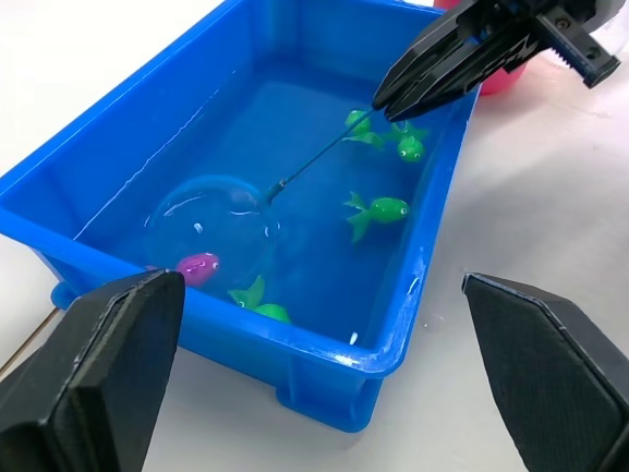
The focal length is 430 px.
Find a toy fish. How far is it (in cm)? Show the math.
Pixel: (196, 267)
Endpoints: (192, 255), (207, 279)
Apparent span = √((207 − 192)² + (279 − 255)²) = 28 px
Real span ≈ 1.4 cm
Depth = focal length × real span / apparent span = 430 × 1.4 / 28 = 21.5 cm
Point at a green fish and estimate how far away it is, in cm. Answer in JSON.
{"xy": [385, 209], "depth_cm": 24.9}
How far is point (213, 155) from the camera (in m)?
0.278
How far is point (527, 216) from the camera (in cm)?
29.4
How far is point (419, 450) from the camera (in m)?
0.195
